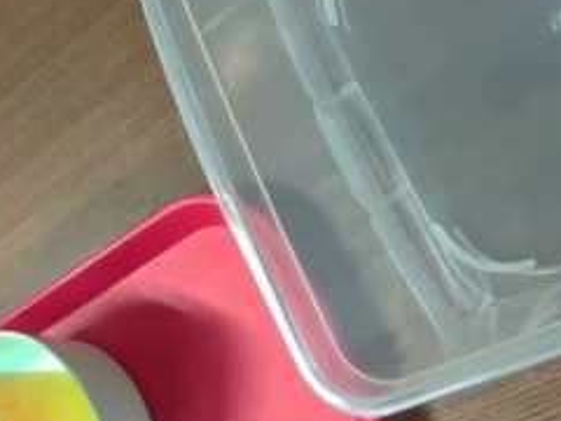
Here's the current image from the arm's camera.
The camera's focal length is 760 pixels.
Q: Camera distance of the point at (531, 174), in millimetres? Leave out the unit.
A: 276
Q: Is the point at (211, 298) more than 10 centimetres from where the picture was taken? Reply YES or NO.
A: YES
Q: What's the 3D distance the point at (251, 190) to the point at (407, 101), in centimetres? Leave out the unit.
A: 10.2
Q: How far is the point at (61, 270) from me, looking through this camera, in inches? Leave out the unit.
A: 15.3
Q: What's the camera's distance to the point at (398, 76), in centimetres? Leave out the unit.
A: 29.7
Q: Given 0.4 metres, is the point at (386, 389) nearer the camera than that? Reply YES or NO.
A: YES
